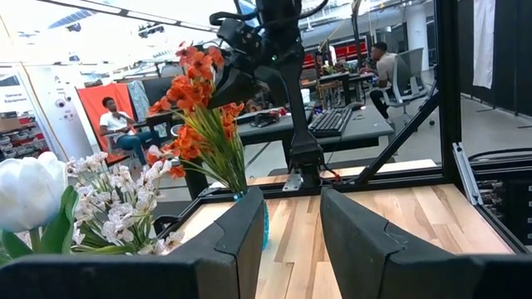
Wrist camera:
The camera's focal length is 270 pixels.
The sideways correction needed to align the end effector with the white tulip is 10.2in left.
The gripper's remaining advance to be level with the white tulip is 6.2in.
